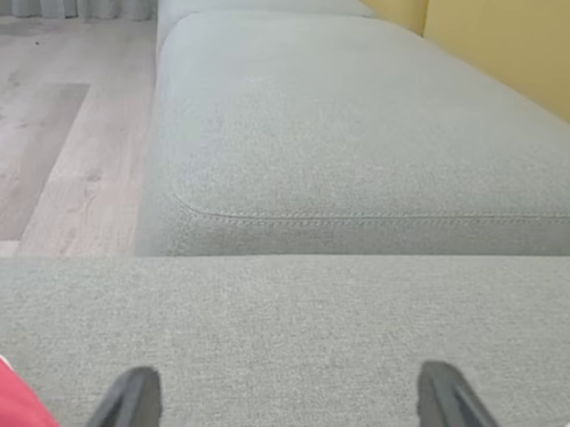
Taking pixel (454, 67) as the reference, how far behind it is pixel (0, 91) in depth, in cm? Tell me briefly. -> Looks like 109.9 centimeters.
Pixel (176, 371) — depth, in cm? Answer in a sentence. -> It's 30.6 centimeters away.
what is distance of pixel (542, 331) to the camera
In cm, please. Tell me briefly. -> Depth: 35.2 centimeters.
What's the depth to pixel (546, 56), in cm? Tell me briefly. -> Close to 106.2 centimeters.
